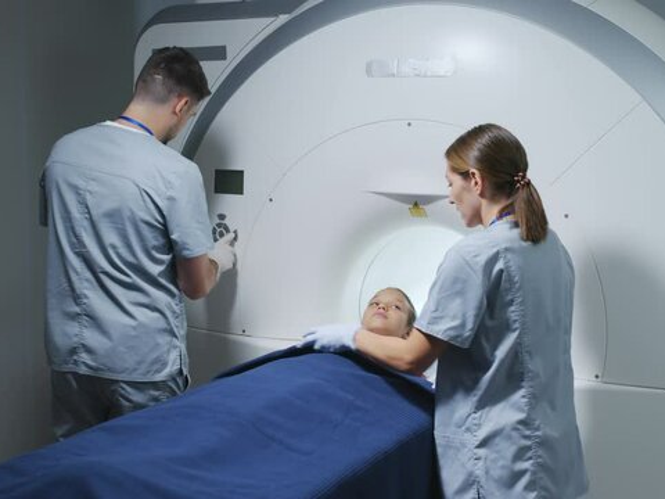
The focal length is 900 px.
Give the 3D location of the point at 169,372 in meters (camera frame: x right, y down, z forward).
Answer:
(-0.32, 0.24, 1.76)

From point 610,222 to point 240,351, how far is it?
0.91 meters

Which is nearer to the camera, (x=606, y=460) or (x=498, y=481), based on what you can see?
(x=498, y=481)

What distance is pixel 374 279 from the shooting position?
206 cm

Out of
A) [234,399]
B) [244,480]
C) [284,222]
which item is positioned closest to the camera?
[244,480]

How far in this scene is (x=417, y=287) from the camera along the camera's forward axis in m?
2.19

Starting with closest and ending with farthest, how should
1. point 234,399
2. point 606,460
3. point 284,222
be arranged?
point 234,399
point 606,460
point 284,222

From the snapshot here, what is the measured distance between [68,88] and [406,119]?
3.71 ft

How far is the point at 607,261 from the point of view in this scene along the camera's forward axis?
169cm

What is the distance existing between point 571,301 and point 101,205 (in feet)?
2.88

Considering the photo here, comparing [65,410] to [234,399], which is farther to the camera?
[65,410]

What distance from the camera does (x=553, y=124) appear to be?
1720mm

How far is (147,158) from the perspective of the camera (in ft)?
5.64

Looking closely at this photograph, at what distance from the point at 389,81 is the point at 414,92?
7cm

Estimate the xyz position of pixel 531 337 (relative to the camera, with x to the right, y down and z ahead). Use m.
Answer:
(0.31, 0.14, 1.38)

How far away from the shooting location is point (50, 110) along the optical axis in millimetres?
2472

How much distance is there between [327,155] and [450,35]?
0.37 metres

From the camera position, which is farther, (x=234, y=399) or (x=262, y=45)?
(x=262, y=45)

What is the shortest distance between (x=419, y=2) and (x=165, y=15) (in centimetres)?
70

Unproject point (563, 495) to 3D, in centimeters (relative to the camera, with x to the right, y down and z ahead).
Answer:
(37, 39, 141)

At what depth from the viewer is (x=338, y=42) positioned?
77.0 inches

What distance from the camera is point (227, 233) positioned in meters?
2.14

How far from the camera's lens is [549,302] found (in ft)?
4.58
